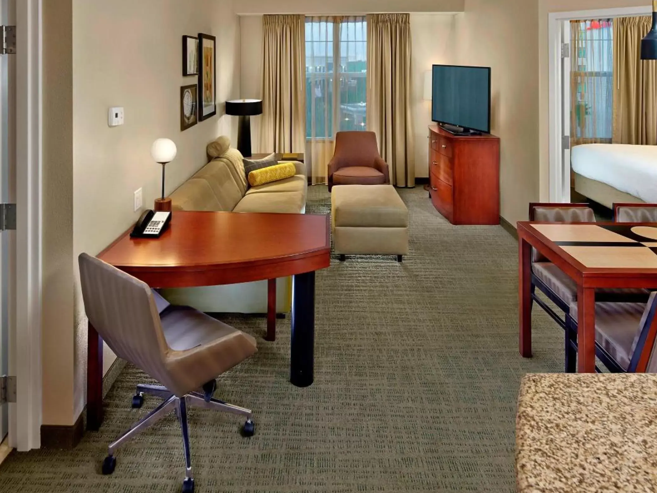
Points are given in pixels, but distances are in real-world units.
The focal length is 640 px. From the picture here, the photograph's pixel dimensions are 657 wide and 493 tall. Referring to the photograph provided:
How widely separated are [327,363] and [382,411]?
0.60 meters

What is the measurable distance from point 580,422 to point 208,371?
1506 millimetres

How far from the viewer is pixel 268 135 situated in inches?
350

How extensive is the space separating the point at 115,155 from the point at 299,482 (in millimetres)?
1769

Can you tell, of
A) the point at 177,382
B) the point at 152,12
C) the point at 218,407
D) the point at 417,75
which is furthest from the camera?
the point at 417,75

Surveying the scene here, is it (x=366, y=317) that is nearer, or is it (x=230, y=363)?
(x=230, y=363)

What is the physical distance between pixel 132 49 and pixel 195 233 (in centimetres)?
105

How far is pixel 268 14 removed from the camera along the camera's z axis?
327 inches

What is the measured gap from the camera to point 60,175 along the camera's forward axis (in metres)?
2.57

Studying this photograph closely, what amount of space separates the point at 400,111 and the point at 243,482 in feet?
23.1

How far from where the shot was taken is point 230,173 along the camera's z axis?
5906 millimetres

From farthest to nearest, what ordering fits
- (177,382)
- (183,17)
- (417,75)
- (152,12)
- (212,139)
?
(417,75) → (212,139) → (183,17) → (152,12) → (177,382)

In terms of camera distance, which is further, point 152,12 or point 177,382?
point 152,12

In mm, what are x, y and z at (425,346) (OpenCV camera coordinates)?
(559, 572, 3646)

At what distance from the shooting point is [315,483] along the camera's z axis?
7.81ft

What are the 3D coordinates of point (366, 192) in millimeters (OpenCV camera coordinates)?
(354, -496, 5831)

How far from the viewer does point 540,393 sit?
1.29 meters

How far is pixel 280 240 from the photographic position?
300cm

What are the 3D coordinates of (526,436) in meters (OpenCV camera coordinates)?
(0.35, 0.34, 1.12)

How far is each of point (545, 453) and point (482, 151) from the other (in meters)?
5.71

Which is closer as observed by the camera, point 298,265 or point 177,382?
point 177,382

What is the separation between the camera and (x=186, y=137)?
16.5ft

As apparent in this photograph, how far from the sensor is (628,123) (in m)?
7.76
